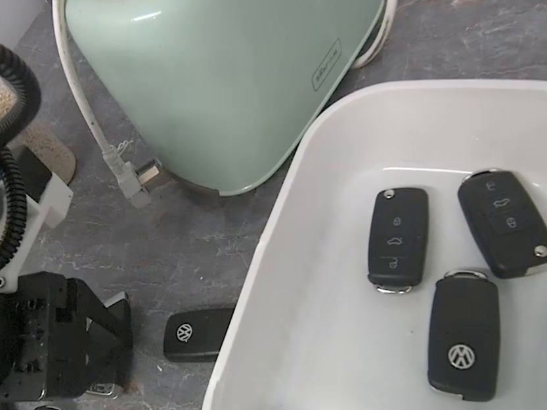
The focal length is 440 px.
In the real world, how long is the black car key at (501, 212) (inches)?
2.5 inches
